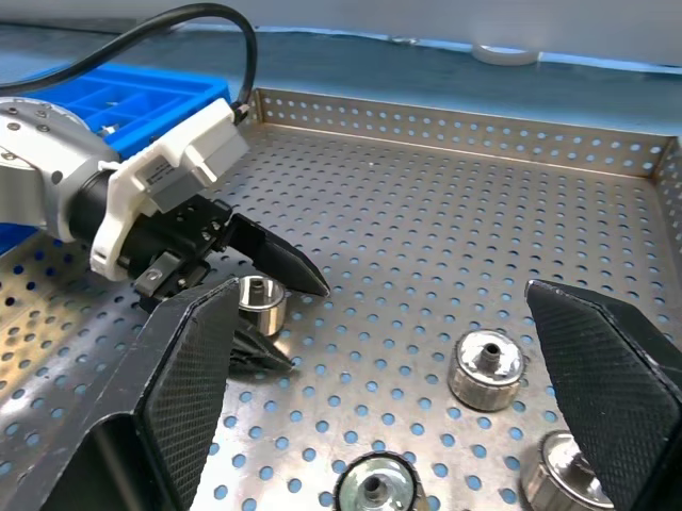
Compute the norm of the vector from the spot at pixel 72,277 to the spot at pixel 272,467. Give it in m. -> 0.201
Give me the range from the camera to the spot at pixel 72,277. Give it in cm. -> 29.2
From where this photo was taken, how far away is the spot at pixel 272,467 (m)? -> 0.193
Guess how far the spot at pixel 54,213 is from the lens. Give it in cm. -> 20.5
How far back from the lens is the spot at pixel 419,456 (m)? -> 0.196
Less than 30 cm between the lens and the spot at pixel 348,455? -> Yes.
